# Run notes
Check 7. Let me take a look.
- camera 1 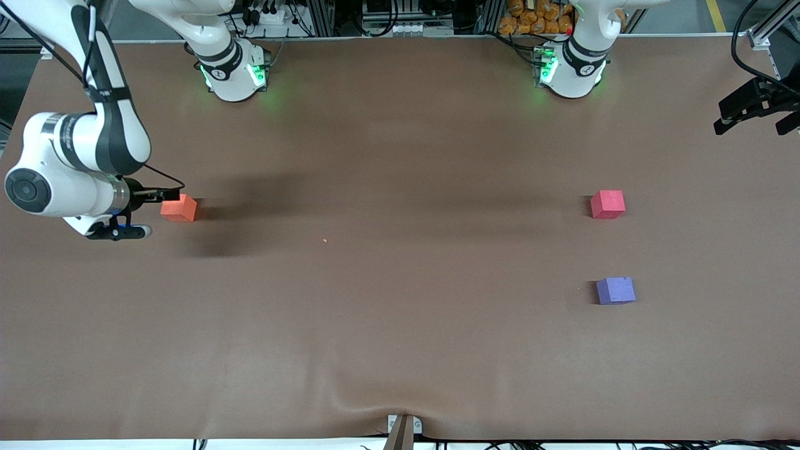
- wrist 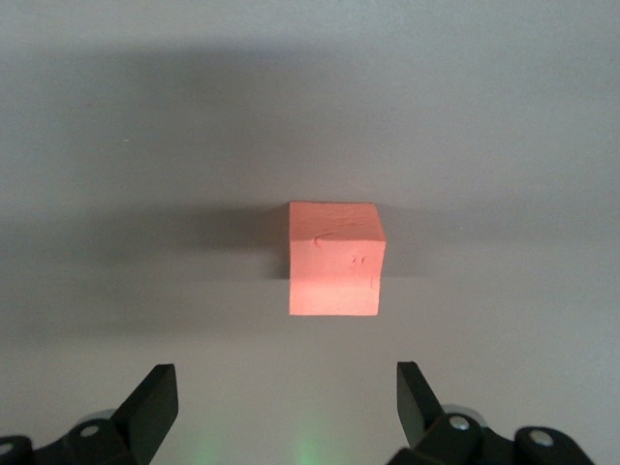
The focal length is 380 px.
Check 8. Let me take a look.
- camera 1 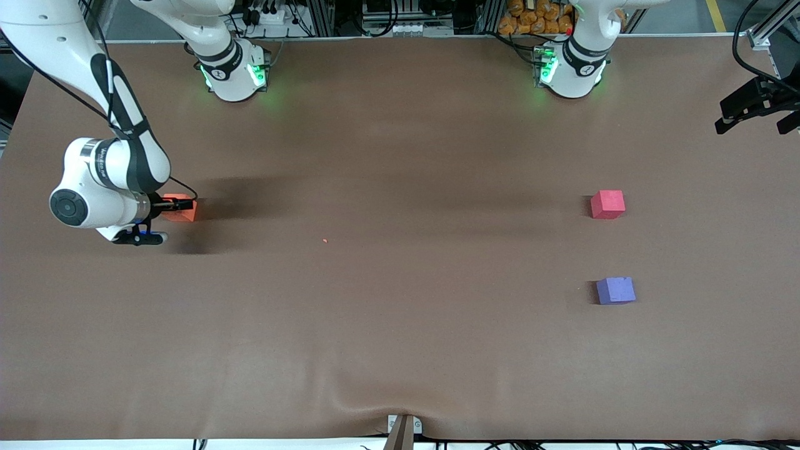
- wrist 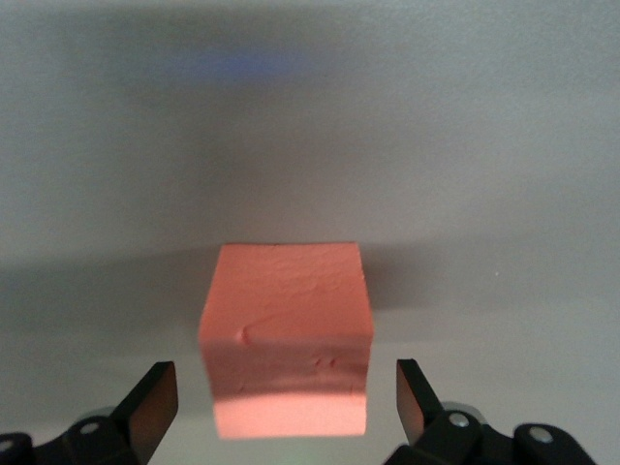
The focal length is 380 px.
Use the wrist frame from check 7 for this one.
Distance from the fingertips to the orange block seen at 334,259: 9.3 cm.
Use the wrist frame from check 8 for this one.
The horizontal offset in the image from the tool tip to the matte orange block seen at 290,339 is 0.3 cm to the right.
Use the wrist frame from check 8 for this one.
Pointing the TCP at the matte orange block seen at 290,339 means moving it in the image up.
